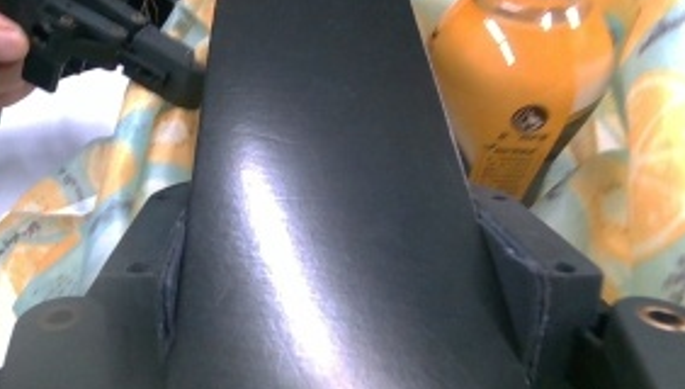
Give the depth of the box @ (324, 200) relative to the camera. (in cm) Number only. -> 9.1
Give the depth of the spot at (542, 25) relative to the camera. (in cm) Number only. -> 16.7
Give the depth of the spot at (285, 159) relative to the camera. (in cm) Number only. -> 9.6
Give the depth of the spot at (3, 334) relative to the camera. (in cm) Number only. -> 24.4
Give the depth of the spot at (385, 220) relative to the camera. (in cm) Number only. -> 8.9
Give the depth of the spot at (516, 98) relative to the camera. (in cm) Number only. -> 16.9
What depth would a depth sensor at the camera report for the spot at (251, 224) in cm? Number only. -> 8.6
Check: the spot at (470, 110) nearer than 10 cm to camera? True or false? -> False
